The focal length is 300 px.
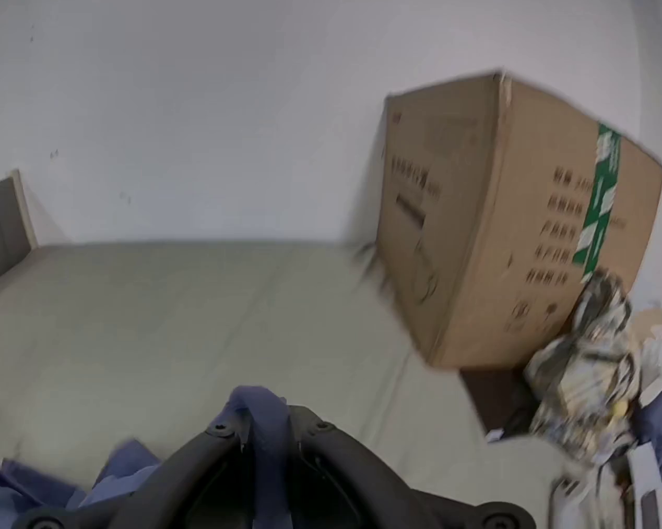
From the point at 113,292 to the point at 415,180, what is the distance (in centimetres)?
81.9

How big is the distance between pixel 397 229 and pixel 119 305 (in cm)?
75.5

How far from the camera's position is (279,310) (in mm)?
651

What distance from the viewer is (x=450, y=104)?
461mm

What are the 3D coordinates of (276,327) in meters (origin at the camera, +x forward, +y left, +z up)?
(0.596, 0.111, -0.131)

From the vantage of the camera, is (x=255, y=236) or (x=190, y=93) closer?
(x=190, y=93)

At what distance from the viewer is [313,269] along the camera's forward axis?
2.748 ft

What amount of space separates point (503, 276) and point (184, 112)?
0.98 m

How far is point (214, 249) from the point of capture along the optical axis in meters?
0.92

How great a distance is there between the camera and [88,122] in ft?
2.48

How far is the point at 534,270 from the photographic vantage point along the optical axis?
0.44 m

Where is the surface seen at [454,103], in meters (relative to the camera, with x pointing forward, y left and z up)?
(0.446, -0.223, 0.275)

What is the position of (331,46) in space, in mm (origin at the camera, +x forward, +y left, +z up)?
(760, -31, 668)

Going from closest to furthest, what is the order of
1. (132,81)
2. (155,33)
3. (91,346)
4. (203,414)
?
(203,414) → (91,346) → (155,33) → (132,81)

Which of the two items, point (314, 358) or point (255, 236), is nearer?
point (314, 358)

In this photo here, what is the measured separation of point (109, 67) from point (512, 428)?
1.46 meters

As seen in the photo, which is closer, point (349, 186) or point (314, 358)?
point (314, 358)

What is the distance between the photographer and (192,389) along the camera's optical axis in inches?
16.63

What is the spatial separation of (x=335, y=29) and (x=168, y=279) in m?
0.90

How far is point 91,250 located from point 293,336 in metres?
0.91

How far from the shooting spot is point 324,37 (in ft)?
2.44

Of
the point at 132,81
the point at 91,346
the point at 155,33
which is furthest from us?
the point at 132,81

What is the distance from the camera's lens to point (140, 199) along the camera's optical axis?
0.92 m
